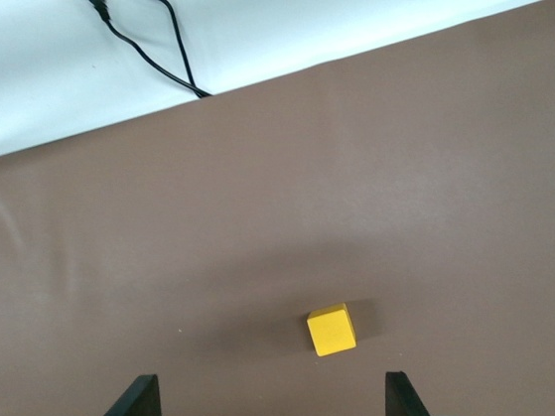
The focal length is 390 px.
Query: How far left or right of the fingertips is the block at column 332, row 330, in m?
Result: right by 0.056
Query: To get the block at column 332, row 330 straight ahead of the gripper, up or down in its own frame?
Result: down
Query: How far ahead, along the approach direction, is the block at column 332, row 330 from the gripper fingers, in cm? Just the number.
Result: 30.6
